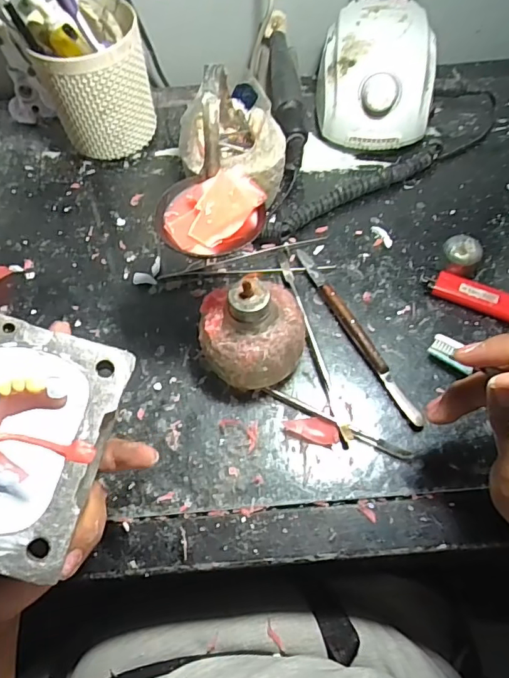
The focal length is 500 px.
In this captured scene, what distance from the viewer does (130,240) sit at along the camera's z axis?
44.4cm

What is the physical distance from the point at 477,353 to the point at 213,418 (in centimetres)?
19.0

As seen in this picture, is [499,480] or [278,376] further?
[278,376]

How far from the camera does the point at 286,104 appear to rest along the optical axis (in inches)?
17.54

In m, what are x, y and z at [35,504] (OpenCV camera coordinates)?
(-0.114, 0.086, 0.257)

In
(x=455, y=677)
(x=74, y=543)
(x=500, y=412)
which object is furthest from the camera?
(x=455, y=677)

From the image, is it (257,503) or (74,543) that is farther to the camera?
(257,503)

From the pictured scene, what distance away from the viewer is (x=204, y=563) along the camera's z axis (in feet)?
1.054

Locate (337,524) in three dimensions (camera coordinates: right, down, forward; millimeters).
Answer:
(55, 123, 328)

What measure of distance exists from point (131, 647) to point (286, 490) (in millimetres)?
166

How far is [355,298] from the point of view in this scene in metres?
0.408

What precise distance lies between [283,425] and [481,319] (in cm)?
17.9

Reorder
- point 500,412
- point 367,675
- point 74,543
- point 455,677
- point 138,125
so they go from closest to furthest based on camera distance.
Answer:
point 500,412 → point 74,543 → point 367,675 → point 455,677 → point 138,125

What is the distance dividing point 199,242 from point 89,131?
22.8 centimetres

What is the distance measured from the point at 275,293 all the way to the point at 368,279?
4.06 inches

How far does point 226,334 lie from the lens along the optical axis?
13.33 inches

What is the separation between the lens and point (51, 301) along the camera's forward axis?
419 mm

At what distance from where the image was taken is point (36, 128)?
20.39 inches

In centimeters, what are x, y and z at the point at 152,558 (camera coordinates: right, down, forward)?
(-6.7, 14.3, 32.4)

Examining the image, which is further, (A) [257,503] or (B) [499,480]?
(A) [257,503]

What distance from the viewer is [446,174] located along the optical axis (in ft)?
1.536

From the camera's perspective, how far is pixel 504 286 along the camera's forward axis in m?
0.406

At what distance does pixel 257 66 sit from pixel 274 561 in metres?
0.469
